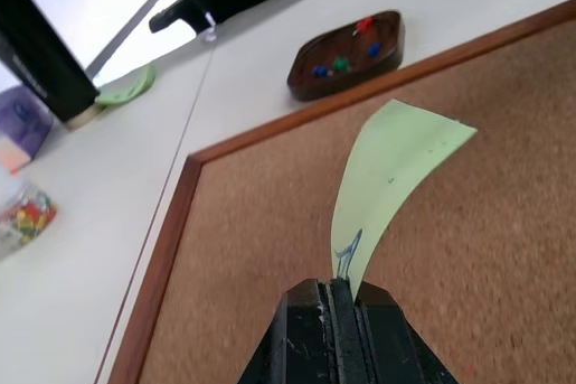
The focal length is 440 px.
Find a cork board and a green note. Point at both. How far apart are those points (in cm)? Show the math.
Cork board: pixel (513, 326), depth ≈ 14.4 cm
Green note: pixel (389, 184), depth ≈ 9.1 cm
Gap across the image ≈ 6.5 cm
Depth gap = 14.4 - 9.1 = 5.3 cm
Straight-line distance = sqrt(gap across the image^2 + depth gap^2) = sqrt(6.5^2 + 5.3^2) = 8.4 cm
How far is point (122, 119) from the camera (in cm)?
52.6
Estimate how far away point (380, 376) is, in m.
0.062
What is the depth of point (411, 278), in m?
0.175
